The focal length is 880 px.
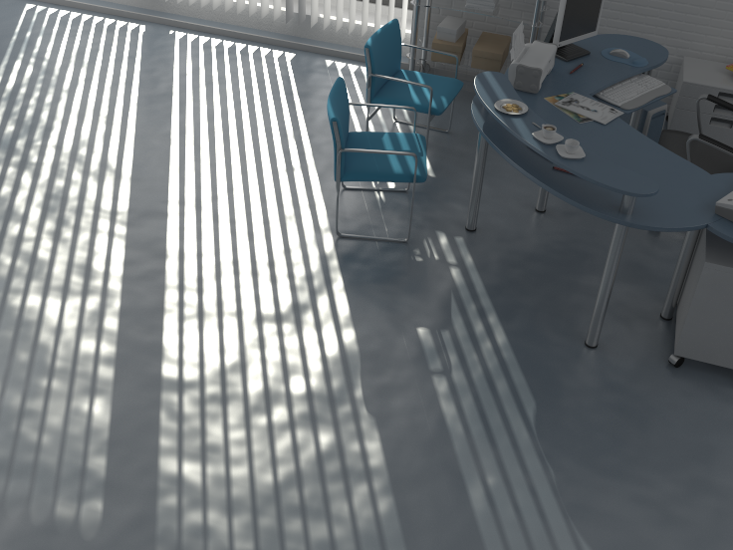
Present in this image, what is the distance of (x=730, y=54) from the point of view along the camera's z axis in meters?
5.77

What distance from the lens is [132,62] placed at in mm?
6369

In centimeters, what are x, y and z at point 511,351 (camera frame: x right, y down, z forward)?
(68, 35, 410)

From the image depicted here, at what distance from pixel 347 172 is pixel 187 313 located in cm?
108

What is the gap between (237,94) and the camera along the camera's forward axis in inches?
239

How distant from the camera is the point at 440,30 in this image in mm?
5900

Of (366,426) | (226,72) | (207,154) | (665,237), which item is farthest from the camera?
(226,72)

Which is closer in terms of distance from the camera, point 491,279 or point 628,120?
point 491,279

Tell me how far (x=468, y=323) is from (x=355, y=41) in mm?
3309

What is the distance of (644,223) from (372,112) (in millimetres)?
2266

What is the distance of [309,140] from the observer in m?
5.59

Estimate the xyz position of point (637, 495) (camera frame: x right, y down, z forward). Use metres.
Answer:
(1.07, 0.87, 3.46)

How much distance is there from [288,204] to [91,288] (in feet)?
3.93

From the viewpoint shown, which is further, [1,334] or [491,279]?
[491,279]

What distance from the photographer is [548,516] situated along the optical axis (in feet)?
11.0

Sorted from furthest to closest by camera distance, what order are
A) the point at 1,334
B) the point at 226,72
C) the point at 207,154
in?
the point at 226,72
the point at 207,154
the point at 1,334

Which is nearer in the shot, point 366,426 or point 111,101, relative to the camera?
point 366,426

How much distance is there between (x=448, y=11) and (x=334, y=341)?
3119mm

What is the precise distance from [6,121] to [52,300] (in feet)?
6.18

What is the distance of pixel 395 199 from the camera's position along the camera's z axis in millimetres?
5092

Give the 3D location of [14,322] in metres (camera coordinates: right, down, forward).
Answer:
(-1.59, 0.21, 4.11)

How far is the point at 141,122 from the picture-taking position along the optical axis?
5669mm

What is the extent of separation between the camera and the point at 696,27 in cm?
574
